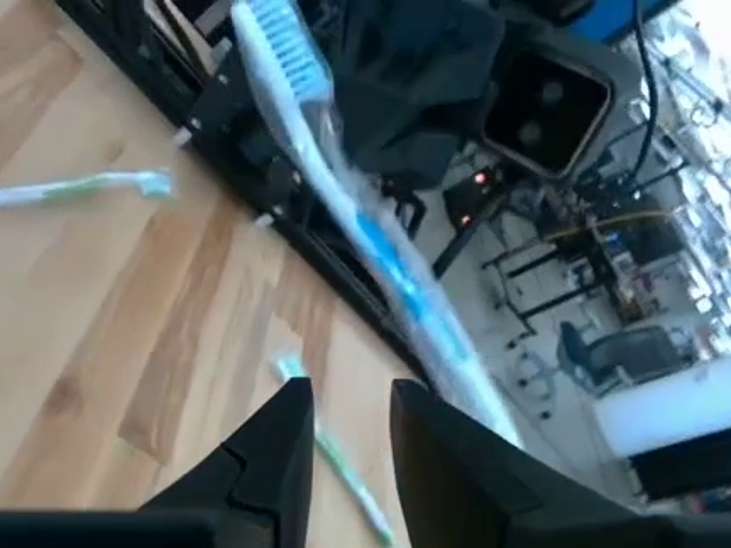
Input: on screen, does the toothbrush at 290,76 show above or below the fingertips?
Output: above
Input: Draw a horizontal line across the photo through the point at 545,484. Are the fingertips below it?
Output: no
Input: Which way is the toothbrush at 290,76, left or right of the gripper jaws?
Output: left
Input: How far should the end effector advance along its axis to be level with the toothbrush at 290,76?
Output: 0.065 m
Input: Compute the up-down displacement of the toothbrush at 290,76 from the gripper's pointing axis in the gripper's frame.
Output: 0.062 m up
